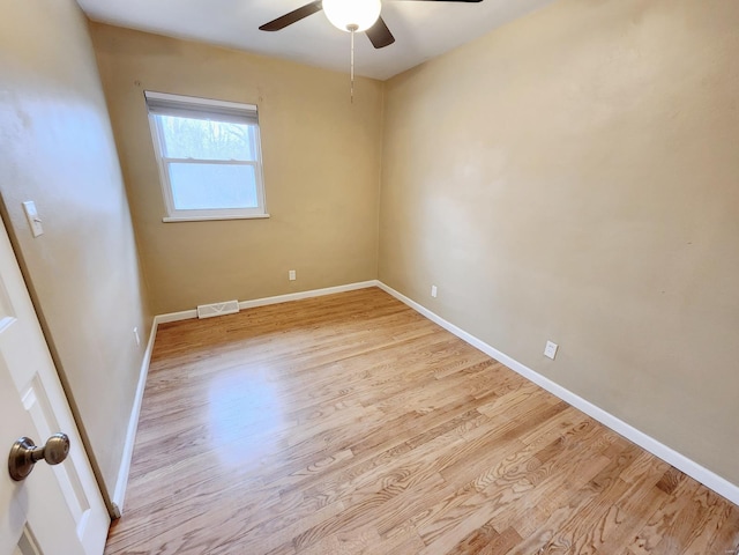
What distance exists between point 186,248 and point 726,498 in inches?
154

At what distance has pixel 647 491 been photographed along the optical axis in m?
1.45

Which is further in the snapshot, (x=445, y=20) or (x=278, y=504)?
(x=445, y=20)

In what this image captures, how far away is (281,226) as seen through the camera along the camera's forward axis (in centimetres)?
325

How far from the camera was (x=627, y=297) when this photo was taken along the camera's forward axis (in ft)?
5.48

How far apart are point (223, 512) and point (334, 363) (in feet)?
3.82

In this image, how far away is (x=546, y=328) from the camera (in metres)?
2.10

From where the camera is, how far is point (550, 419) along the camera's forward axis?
188 centimetres

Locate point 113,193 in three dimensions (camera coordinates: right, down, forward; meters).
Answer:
(-1.73, -0.57, 2.06)

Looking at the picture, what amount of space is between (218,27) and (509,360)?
330 centimetres

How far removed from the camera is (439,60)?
260 centimetres

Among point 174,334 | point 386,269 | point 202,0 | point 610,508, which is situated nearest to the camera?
point 610,508

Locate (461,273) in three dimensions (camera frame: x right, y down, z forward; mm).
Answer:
(827, -36, 2742)

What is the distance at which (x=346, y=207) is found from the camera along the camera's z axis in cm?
356

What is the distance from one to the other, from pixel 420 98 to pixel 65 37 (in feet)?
8.11

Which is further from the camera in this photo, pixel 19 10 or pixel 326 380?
pixel 326 380

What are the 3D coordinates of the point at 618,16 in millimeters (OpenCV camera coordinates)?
(1258, -1316, 1539)

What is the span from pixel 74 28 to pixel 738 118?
3.33 metres

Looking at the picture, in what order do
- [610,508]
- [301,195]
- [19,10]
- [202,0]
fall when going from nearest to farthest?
1. [19,10]
2. [610,508]
3. [202,0]
4. [301,195]

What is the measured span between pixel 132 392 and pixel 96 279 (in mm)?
748

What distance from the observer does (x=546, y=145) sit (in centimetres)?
193

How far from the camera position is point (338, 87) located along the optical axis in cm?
313
